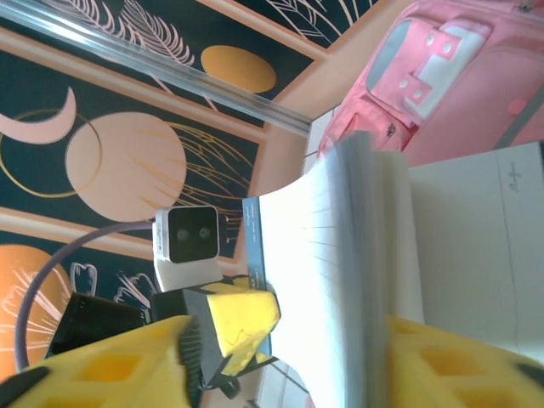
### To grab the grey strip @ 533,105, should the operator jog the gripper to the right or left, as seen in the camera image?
right

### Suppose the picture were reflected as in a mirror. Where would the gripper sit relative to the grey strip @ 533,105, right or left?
right

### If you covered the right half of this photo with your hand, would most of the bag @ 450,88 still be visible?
no

